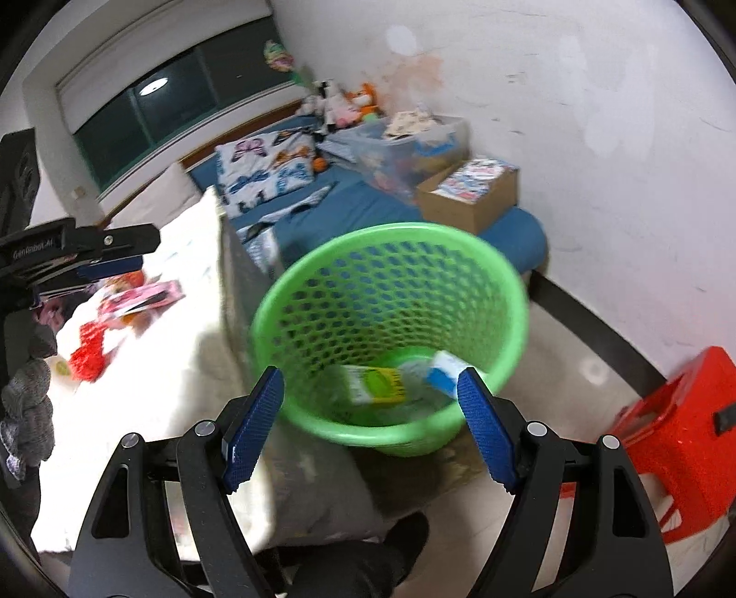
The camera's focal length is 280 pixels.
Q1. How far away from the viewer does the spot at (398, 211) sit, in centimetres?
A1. approximately 90.1 cm

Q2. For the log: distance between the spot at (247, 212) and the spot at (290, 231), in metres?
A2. approximately 0.557 m

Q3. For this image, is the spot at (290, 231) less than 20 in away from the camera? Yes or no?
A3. no

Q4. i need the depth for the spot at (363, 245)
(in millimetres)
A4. approximately 364 mm

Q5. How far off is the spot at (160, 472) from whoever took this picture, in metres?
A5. approximately 0.055 m

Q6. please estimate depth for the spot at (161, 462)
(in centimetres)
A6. approximately 5.6 cm

